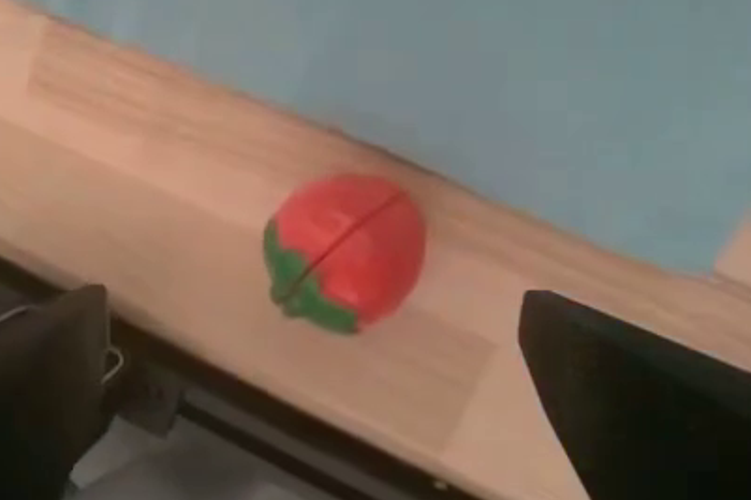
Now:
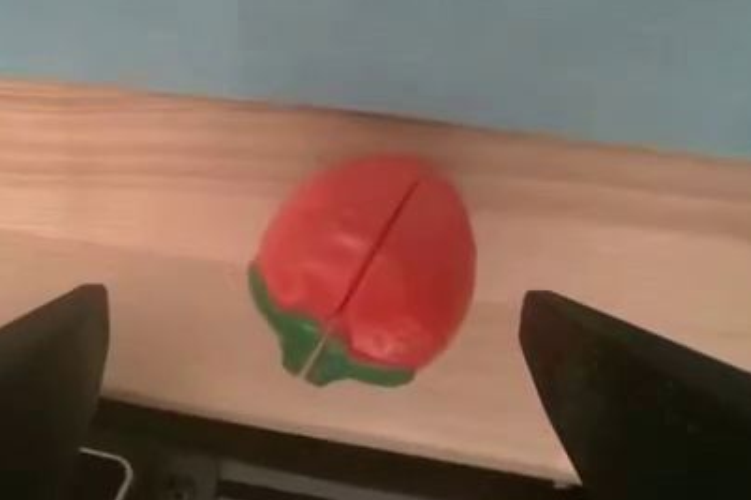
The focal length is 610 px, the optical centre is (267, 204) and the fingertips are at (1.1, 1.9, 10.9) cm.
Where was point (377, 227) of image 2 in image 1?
[362, 213]
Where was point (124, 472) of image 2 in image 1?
[118, 360]
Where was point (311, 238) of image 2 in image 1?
[315, 209]
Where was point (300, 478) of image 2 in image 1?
[240, 413]
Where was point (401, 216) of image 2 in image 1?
[381, 212]
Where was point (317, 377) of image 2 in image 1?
[293, 306]
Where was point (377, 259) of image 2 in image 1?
[357, 233]
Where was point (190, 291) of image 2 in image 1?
[208, 242]
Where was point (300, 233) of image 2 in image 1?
[309, 204]
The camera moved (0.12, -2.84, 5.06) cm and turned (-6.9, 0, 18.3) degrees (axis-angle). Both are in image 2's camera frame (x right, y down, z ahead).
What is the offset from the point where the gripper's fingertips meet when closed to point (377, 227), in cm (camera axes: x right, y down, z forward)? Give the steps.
Match in image 1: (362, 213)
Lens distortion: small
Corrected for the turn = (362, 213) rotated by (6.9, 0, -18.3) degrees = (349, 110)
Disparity in y = 110 - 227 = -117 px
Pixels from centre = 110 - 204 = -94 px
Depth = (focal length × move down - pixels from centre × move ahead) / disparity = (610 × (-2.84) - (-94) × 5.06) / (-117) = (-1732.4 - (-475.64)) / (-117) = -1256.76 / (-117) = 10.7 cm
Right of the camera = (x - centre x) × depth / focal length = (377 - 267) × 10.7 / 610 = 1.9 cm
Down from the camera = (y - centre y) × depth / focal length = (227 - 204) × 10.7 / 610 = 0.4 cm
From the fingertips = (right, down, depth) - fingertips = (1.9, 0.4, 10.7) - (1.1, 1.9, 10.9) = (0.8, -1.5, -0.2) cm
Is that point where the fingertips would close? maybe
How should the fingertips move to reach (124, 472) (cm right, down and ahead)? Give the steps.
Match in image 1: (118, 360)
Lens distortion: small
Corrected for the turn = (118, 360) rotated by (6.9, 0, -18.3) degrees = (166, 322)
Disparity in y = 322 - 472 = -150 px
Pixels from centre = 322 - 204 = 118 px
Depth = (focal length × move down - pixels from centre × move ahead) / disparity = (610 × (-2.84) - 118 × 5.06) / (-150) = (-1732.4 - 597.08) / (-150) = -2329.48 / (-150) = 15.5 cm
Right of the camera = (x - centre x) × depth / focal length = (124 - 267) × 15.5 / 610 = -3.6 cm
Down from the camera = (y - centre y) × depth / focal length = (472 - 204) × 15.5 / 610 = 6.8 cm
From the fingertips = (right, down, depth) - fingertips = (-3.6, 6.8, 15.5) - (1.1, 1.9, 10.9) = (-4.7, 4.9, 4.6) cm
Is that point where the fingertips would close? no
